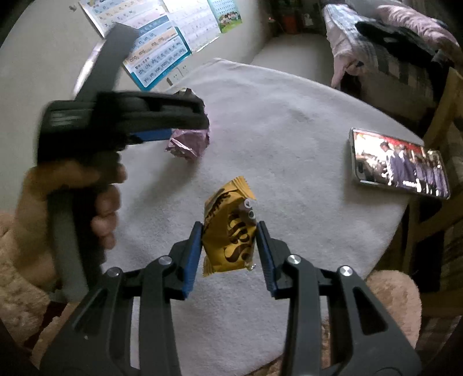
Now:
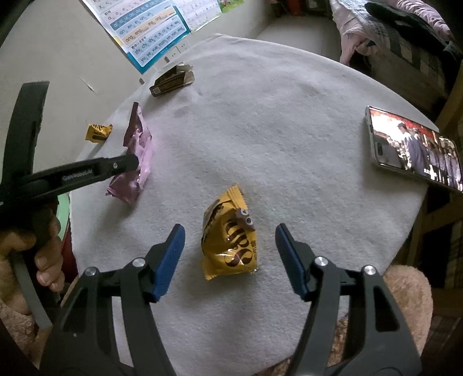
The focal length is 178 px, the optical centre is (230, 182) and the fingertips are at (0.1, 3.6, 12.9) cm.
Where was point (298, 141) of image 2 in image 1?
[287, 165]
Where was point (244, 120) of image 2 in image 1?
[240, 145]
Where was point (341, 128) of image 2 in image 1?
[326, 151]
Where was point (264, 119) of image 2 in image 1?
[258, 145]
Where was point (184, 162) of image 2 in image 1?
[188, 183]
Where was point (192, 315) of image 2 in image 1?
[193, 317]
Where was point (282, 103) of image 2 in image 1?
[274, 130]
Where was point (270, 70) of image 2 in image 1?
[264, 97]
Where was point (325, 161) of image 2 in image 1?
[310, 182]
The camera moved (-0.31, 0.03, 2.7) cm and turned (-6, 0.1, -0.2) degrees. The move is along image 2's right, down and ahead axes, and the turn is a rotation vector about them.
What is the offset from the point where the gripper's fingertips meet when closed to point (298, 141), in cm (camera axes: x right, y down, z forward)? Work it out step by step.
Same point in image 1: (287, 165)
Lens distortion: too large to triangulate
Depth by eye ≈ 15.9 cm
Right of the camera ≈ 6.6 cm
Down from the camera ≈ -3.9 cm
From the fingertips = (right, down, depth) - fingertips = (6.6, -3.9, 15.9) - (0.1, 3.6, 12.9) = (6.5, -7.5, 3.0) cm
Between the fingers? no
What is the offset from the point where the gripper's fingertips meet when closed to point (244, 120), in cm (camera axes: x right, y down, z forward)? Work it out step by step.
Same point in image 1: (240, 145)
Lens distortion: small
With the camera's turn undone = (240, 145) rotated by (6, -0.1, 0.2) degrees = (240, 125)
Parallax in y = 125 - 120 = 5 px, too small to triangulate
Depth by eye ≈ 19.2 cm
Right of the camera ≈ 1.6 cm
Down from the camera ≈ -7.0 cm
From the fingertips = (right, down, depth) - fingertips = (1.6, -7.0, 19.2) - (0.1, 3.6, 12.9) = (1.5, -10.6, 6.3) cm
Between the fingers? no
